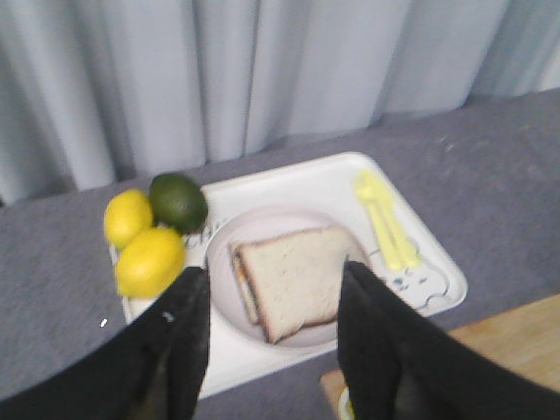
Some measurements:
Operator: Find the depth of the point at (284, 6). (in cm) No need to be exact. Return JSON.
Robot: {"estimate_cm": 54}
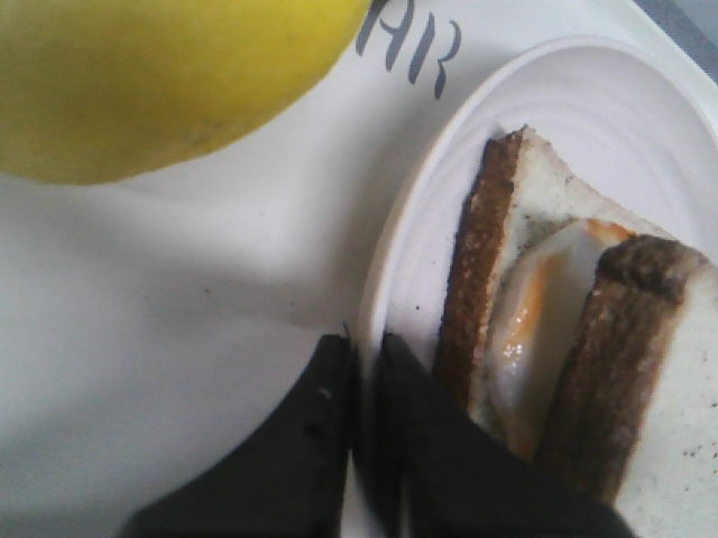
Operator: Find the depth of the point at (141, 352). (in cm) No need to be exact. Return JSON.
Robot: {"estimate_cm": 12}
